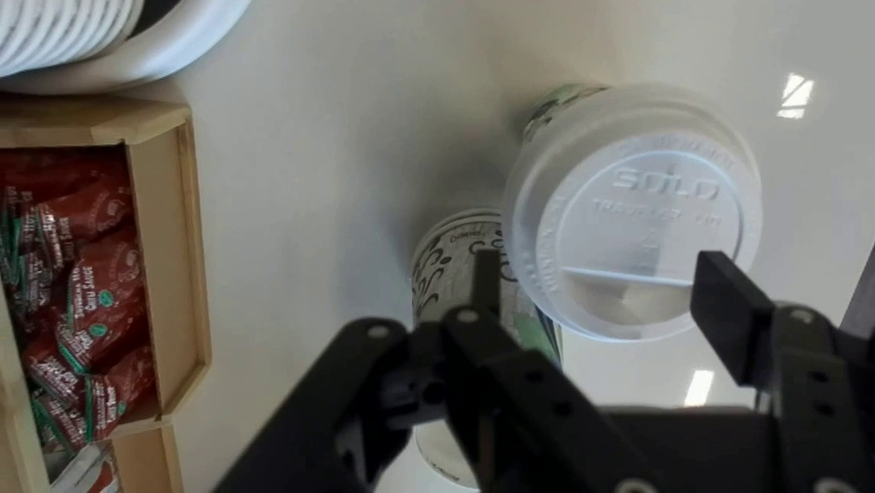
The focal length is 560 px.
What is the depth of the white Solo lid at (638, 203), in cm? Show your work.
True size ≈ 8.3 cm
Edge pixels: (538, 306), (720, 121)
Apparent size = √((720 - 538)² + (306 - 121)²) = 260 px
Depth = focal length · true size / apparent size = 560 · 8.3 / 260 = 17.9 cm
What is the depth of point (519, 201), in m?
0.18
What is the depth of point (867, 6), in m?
0.28
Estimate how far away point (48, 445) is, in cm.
28.0
